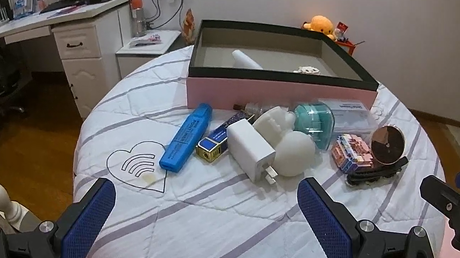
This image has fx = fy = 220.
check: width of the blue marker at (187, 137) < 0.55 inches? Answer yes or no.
No.
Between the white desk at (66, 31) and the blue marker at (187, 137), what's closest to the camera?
The blue marker.
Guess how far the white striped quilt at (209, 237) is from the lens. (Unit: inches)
6.0 inches.
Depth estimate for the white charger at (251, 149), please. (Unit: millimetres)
186 millimetres.
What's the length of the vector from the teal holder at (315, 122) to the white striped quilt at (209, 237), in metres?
0.157 metres.
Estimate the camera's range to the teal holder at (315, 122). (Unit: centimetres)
21.4 centimetres.
